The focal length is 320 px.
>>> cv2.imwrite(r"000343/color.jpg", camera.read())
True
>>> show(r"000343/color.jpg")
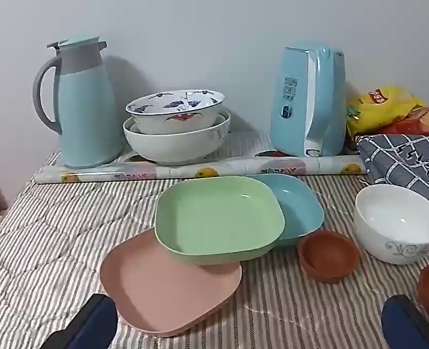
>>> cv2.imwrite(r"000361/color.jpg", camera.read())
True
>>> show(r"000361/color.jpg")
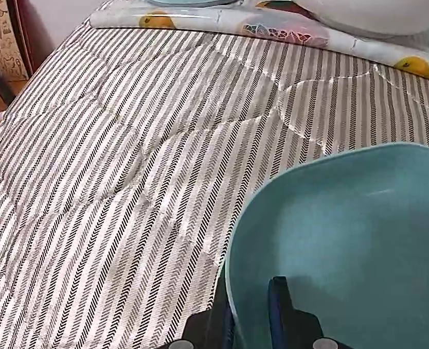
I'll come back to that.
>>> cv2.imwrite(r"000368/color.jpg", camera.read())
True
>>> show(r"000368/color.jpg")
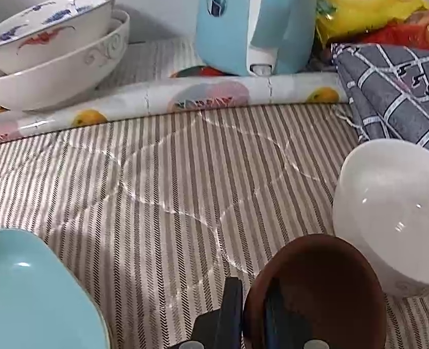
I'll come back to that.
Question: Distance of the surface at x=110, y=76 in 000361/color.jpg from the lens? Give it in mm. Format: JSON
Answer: {"estimate_mm": 264}

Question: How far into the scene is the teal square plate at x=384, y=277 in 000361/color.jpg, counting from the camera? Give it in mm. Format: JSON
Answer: {"estimate_mm": 132}

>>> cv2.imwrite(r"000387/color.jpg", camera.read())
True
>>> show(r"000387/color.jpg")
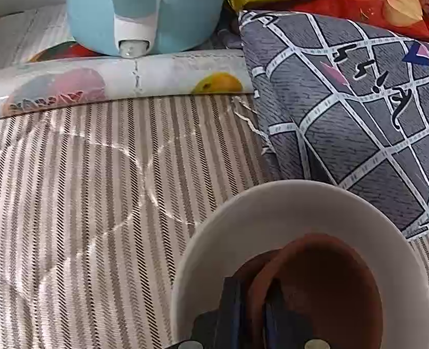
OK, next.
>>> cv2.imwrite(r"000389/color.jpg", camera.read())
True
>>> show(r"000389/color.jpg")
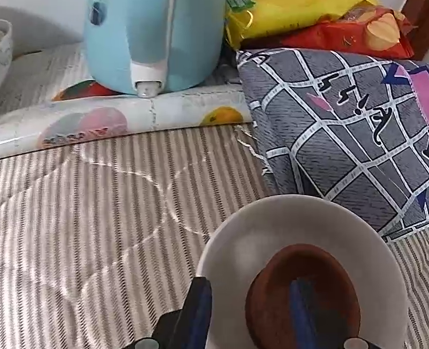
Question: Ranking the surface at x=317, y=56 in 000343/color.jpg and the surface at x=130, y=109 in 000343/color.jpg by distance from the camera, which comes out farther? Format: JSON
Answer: {"estimate": "surface at x=130, y=109 in 000343/color.jpg"}

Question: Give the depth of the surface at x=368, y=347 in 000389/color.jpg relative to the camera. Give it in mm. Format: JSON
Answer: {"estimate_mm": 68}

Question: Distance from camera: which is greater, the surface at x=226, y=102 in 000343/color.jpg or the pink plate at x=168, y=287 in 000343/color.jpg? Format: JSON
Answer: {"estimate": "surface at x=226, y=102 in 000343/color.jpg"}

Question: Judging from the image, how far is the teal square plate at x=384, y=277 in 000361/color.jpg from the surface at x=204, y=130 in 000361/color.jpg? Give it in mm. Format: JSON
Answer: {"estimate_mm": 149}

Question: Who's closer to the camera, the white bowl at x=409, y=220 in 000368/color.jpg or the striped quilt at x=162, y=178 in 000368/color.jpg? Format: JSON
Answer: {"estimate": "white bowl"}

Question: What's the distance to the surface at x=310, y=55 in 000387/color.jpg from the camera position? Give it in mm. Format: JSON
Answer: {"estimate_mm": 198}

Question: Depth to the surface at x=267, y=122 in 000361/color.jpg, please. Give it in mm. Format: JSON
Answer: {"estimate_mm": 219}

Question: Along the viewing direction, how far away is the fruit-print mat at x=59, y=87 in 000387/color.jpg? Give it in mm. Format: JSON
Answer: {"estimate_mm": 200}

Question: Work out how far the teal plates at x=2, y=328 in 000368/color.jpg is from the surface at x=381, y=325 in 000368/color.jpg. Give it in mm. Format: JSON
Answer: {"estimate_mm": 238}

